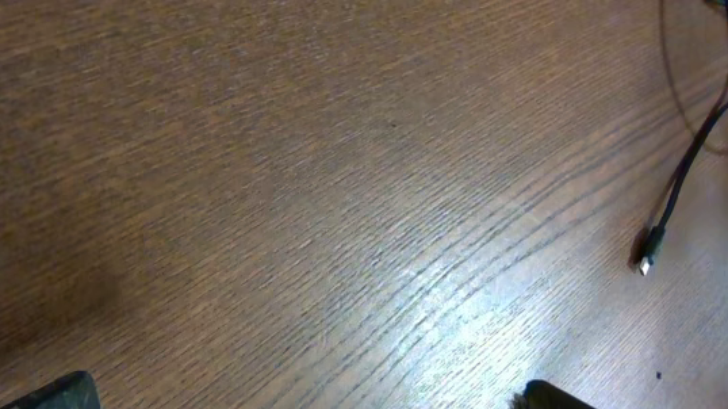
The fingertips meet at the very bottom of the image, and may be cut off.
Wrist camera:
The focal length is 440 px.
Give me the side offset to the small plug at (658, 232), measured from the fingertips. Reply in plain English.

19cm to the right, more or less.

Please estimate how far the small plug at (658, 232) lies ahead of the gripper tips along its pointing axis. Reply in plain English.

About 14cm, forward only.

